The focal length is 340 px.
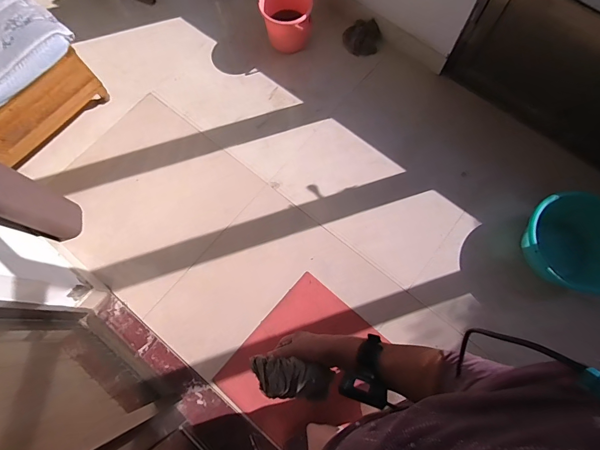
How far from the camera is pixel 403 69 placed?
5.839 feet

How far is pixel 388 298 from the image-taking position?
4.588 ft

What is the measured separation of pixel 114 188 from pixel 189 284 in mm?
560

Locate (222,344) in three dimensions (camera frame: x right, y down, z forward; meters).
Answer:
(-0.306, 0.478, 1.376)

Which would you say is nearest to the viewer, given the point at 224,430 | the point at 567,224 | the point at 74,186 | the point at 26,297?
the point at 26,297

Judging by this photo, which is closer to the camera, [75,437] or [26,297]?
[26,297]

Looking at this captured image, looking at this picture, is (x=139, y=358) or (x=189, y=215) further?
(x=189, y=215)

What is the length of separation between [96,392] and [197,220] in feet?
2.553

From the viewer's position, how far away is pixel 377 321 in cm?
138.8

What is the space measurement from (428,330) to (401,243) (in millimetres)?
395

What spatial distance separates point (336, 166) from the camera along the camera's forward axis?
1.605m

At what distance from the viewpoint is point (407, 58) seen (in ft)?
5.704

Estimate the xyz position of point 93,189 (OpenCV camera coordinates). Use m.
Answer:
(-0.899, -0.157, 1.531)

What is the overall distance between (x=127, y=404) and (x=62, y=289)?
0.499m

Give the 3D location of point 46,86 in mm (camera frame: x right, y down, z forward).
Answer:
(-1022, -561, 1424)

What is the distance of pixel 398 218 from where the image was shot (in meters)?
1.562

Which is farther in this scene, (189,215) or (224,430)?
(189,215)

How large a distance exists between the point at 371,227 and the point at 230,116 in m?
0.878

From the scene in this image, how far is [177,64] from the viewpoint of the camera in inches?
68.32

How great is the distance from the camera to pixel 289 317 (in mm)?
1426

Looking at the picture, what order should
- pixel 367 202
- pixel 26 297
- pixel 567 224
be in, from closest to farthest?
pixel 26 297, pixel 567 224, pixel 367 202

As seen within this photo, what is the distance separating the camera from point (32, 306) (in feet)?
3.738

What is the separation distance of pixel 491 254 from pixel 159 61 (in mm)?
1887
